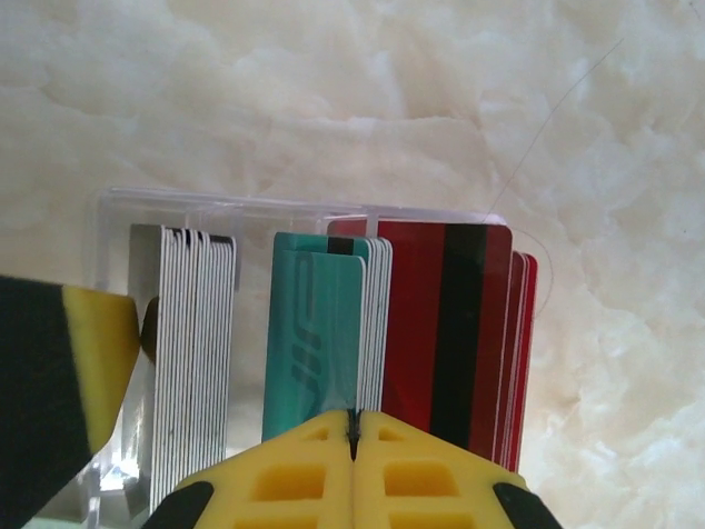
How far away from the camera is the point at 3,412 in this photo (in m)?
0.072

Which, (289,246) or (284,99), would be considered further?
(284,99)

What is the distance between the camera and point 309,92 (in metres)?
0.160

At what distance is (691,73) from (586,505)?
0.202 metres

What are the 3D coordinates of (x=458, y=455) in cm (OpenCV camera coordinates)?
(1.7, 3.1, 7.0)

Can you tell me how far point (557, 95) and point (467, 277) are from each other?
0.394 feet

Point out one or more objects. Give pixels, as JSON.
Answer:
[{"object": "clear tray", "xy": [219, 205]}]

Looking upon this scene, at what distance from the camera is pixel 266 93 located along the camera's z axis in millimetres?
156

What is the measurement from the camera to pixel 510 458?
107 millimetres

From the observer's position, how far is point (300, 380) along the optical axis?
11.2 centimetres

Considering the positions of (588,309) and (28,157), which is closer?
(28,157)

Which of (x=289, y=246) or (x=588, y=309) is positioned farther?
(x=588, y=309)

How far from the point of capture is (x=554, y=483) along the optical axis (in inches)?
7.67

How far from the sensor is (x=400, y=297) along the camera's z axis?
10.4cm

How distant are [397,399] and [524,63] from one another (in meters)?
0.148

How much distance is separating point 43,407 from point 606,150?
21.3cm

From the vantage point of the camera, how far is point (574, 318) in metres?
0.191

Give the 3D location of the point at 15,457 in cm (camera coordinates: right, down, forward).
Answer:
(-5.8, 3.3, 7.3)
